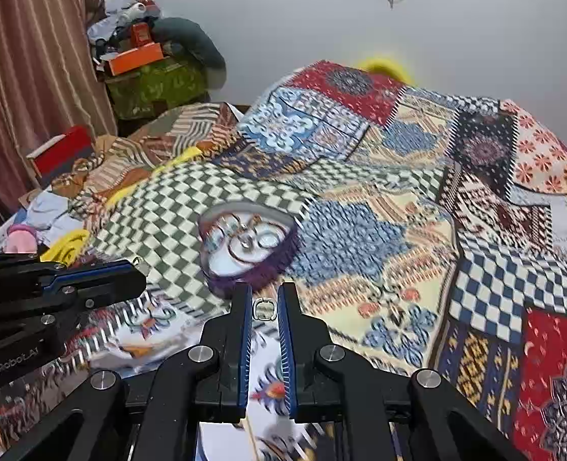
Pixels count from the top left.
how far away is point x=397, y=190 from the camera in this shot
37.1 cm
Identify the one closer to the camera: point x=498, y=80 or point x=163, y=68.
point x=498, y=80
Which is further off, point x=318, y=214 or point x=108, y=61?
point x=108, y=61
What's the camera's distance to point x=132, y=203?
38.4 cm
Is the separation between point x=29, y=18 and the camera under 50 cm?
no
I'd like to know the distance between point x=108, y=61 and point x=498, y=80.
184.7 cm
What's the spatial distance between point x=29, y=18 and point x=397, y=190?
202.8 cm
